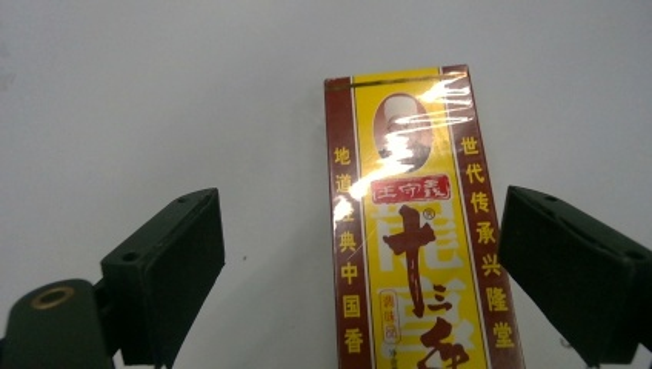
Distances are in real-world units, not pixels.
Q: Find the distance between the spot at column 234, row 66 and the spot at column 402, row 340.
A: Approximately 5.8 inches
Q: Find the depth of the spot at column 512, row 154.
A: Approximately 5.6 inches
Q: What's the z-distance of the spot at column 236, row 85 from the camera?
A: Approximately 6.6 inches
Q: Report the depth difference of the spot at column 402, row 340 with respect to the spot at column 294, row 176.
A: Approximately -1.8 inches
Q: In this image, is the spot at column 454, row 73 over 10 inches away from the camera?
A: No
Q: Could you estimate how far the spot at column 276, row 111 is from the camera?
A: Approximately 6.4 inches
